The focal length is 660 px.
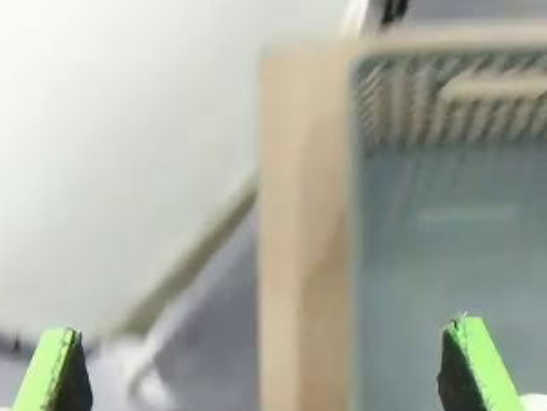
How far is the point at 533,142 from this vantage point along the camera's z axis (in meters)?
0.52

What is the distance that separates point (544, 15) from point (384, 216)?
1.36 metres

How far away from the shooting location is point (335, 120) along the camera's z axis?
21.79 inches

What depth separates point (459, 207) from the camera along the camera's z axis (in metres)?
0.51

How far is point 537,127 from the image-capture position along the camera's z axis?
502 millimetres

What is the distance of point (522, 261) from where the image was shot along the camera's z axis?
0.48 meters

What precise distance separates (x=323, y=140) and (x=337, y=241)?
90 millimetres

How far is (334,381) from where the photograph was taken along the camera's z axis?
0.48 metres

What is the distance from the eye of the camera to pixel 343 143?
544mm

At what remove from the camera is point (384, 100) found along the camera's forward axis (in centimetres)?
47.0

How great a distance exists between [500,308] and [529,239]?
0.199 ft

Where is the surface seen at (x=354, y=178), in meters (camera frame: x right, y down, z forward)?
(0.049, -0.016, 0.398)

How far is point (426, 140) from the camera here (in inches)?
20.53

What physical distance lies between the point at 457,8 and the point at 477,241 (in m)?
1.32

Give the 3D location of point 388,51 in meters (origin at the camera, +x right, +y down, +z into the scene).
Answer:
(0.075, -0.101, 0.419)

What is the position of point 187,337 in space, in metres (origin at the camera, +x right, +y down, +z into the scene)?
(-0.177, 0.273, 1.327)
